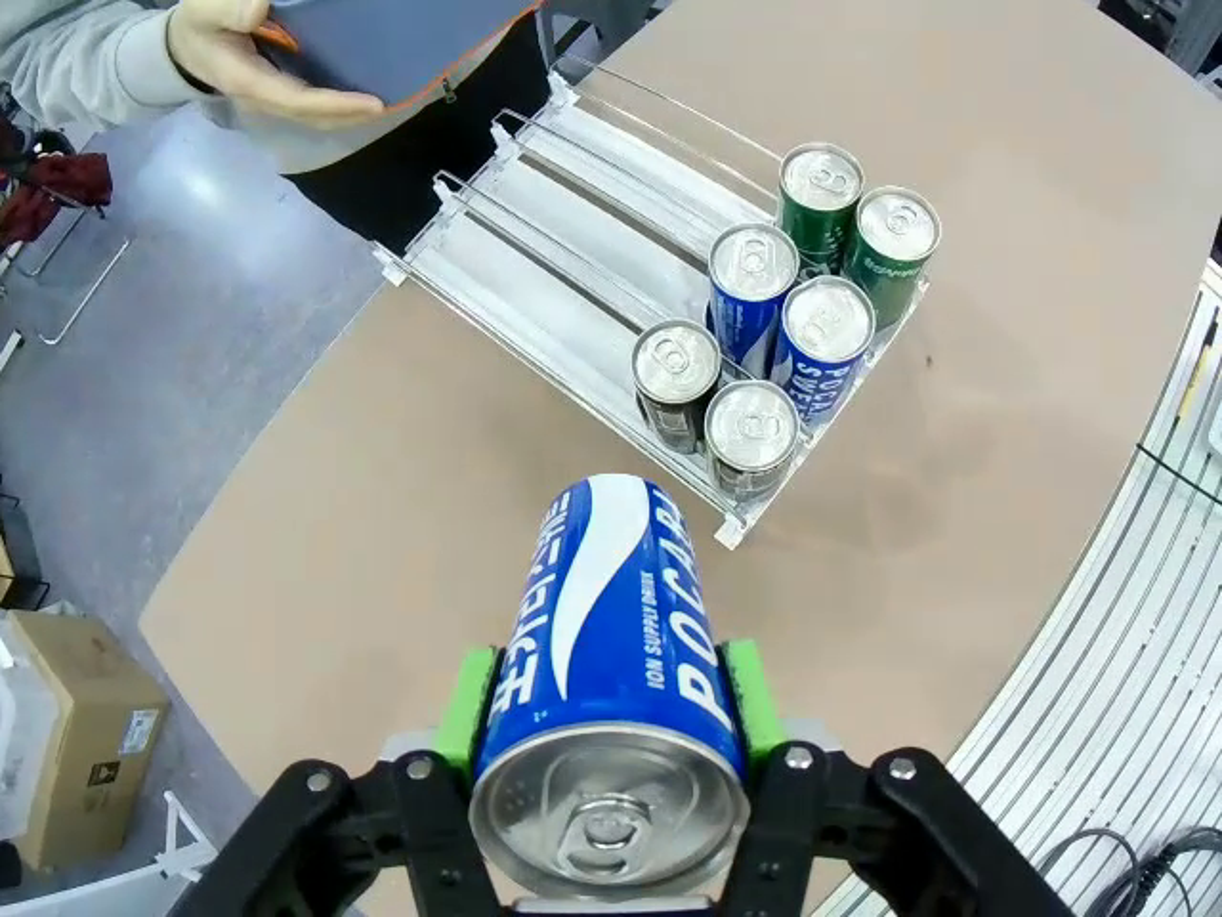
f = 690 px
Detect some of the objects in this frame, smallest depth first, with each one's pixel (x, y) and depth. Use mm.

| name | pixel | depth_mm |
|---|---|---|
| green soda can | [898, 230] | 363 |
| green soda can | [821, 184] | 377 |
| white can rack | [589, 226] | 550 |
| cardboard box | [111, 711] | 1234 |

